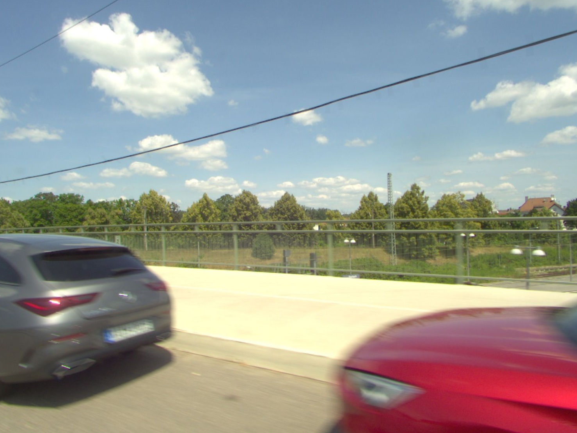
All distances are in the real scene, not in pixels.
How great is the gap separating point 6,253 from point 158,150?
8.92 meters

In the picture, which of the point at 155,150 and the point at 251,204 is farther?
the point at 251,204

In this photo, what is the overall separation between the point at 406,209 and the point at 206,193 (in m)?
38.3

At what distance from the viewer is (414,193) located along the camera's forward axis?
70.7 m

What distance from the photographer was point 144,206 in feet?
233

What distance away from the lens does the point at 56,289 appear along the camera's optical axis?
3.06 m

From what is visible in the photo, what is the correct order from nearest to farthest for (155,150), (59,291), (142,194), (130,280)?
1. (59,291)
2. (130,280)
3. (155,150)
4. (142,194)

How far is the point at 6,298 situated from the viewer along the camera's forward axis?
3.03m

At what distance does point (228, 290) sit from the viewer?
7227mm

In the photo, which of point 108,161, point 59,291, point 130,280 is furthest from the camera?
point 108,161

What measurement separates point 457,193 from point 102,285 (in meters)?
78.7

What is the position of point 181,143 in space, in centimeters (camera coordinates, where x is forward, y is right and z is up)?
(1135, -323, 212)

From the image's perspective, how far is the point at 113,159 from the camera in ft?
42.4

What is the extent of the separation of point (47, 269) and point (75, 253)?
38 centimetres

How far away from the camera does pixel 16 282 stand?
125 inches

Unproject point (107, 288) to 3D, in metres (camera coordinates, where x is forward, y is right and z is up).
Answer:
(3.34, -1.64, -0.63)

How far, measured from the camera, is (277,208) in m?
79.6

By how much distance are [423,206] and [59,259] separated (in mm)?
70495

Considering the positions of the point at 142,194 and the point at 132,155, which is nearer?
the point at 132,155

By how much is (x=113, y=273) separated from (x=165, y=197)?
7706cm

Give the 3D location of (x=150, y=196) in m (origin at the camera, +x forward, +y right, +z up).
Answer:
(73.34, -27.22, 3.83)

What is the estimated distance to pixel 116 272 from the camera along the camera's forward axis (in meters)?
3.56

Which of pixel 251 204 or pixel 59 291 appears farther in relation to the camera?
pixel 251 204
